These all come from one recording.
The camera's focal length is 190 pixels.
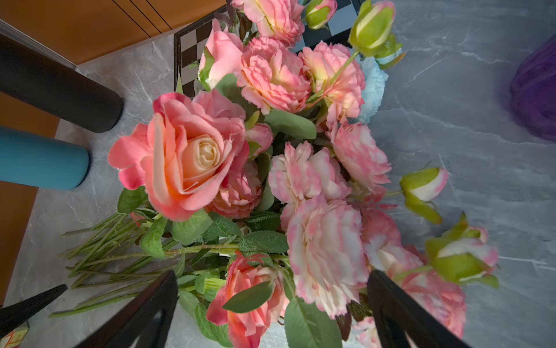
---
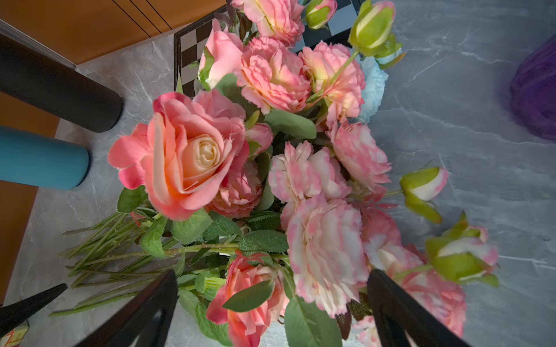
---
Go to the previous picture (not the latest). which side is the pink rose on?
Left
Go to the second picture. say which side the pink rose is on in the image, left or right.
Left
